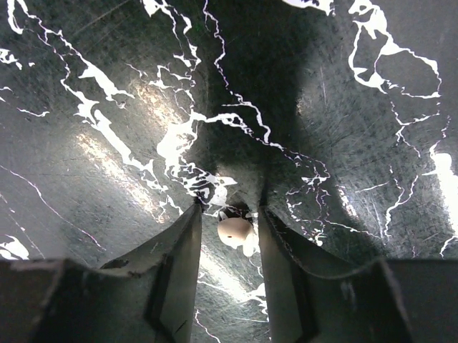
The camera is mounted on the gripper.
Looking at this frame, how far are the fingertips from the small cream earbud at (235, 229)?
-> 0.4 in
